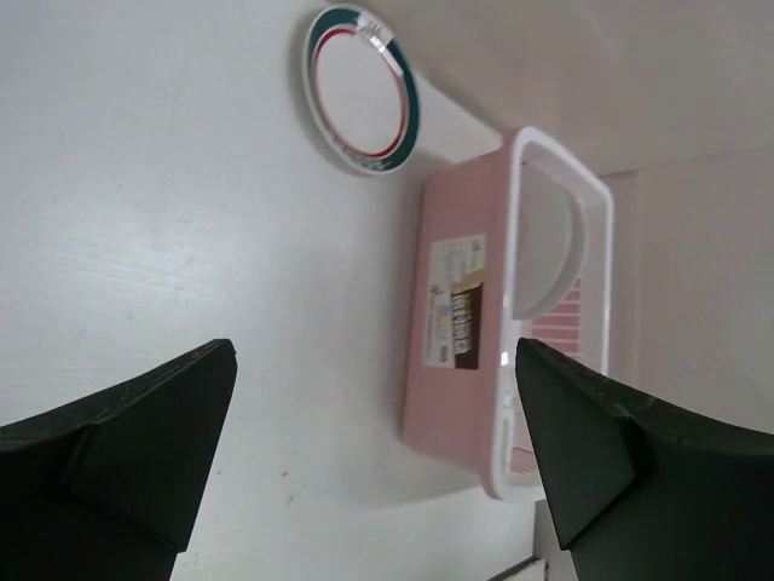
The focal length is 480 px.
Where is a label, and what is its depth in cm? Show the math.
Pixel: (457, 259)
Edge pixels: (450, 368), (459, 239)
Apparent size = sqrt((459 - 450)^2 + (368 - 239)^2) = 129 px
Actual size: about 14.7 cm
Distance from the camera = focal length * actual size / apparent size = 480 * 14.7 / 129 = 54.7 cm
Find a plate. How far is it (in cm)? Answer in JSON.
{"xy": [358, 79], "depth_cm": 52.6}
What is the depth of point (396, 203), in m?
0.57
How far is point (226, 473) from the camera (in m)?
0.41
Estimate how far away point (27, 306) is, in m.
0.31
